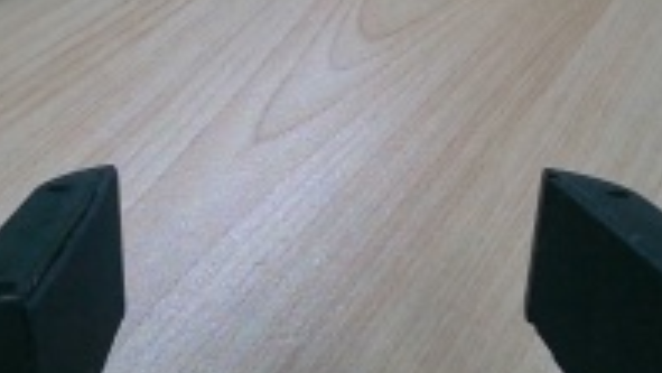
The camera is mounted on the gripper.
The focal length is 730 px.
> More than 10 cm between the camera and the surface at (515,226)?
Yes.
